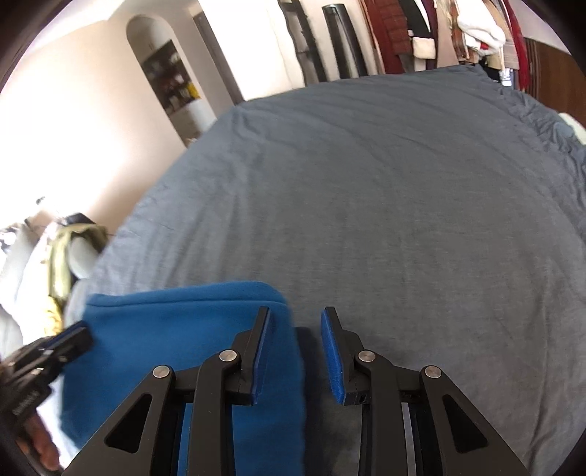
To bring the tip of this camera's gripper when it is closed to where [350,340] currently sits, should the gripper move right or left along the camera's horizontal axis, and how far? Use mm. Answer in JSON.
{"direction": "right", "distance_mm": 22}

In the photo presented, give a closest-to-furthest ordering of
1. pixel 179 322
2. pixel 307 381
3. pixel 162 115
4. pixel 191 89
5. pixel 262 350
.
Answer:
pixel 262 350 < pixel 179 322 < pixel 307 381 < pixel 162 115 < pixel 191 89

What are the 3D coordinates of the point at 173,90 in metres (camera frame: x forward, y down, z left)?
(2.422, -2.505, 1.902)

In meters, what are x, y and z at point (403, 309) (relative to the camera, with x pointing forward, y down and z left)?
(0.206, 0.058, -0.109)

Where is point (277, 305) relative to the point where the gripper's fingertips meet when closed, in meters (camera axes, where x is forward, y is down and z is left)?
(-0.001, -0.005, 0.012)

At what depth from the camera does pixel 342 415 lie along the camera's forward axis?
0.162m

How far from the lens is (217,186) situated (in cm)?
48.1

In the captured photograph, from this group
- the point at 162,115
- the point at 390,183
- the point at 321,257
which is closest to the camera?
the point at 321,257

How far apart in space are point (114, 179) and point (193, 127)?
186.6cm

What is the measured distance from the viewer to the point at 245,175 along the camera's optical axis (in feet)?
1.541

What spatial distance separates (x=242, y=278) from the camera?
294mm

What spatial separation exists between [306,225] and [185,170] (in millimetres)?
550

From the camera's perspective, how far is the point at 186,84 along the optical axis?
2.302 metres

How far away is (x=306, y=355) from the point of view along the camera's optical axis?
20.8 centimetres

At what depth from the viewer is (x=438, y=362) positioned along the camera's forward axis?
6.35 inches

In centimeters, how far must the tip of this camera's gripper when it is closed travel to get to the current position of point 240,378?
6.5

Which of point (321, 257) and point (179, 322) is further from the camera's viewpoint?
point (321, 257)

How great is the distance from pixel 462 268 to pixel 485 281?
0.111 ft

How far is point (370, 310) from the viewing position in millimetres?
217

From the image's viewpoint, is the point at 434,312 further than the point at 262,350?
Yes

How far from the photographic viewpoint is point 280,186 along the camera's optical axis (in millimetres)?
399

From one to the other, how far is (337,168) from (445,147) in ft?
0.766

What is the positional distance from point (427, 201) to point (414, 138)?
0.687 feet

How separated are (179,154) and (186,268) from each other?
227.9 centimetres

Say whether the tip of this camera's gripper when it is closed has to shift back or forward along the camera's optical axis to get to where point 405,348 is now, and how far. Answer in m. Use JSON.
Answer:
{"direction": "forward", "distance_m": 0.052}

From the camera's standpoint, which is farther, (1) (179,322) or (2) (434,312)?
(2) (434,312)

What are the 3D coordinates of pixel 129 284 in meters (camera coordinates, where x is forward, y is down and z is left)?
(0.374, 0.068, 0.347)
